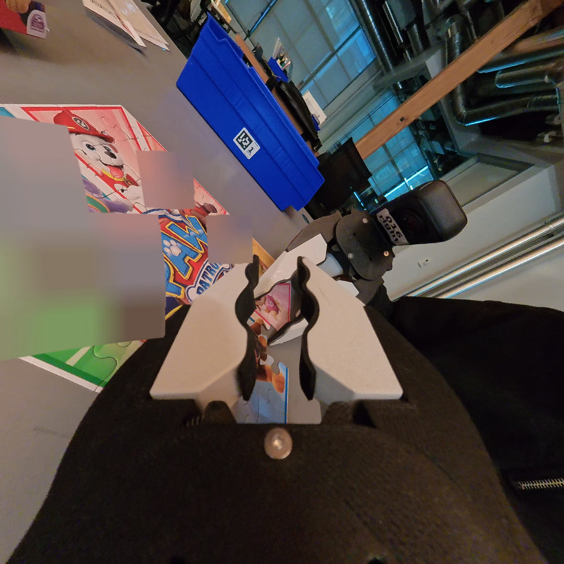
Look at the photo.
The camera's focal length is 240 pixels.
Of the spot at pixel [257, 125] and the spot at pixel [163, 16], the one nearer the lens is the spot at pixel [257, 125].
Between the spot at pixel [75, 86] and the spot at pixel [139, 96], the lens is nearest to the spot at pixel [75, 86].
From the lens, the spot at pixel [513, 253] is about 100.1 inches away.
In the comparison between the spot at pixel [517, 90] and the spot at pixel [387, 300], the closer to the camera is the spot at pixel [387, 300].
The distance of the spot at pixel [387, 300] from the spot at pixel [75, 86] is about 18.8 inches.
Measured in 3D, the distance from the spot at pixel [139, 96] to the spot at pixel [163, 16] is 98.7 inches.
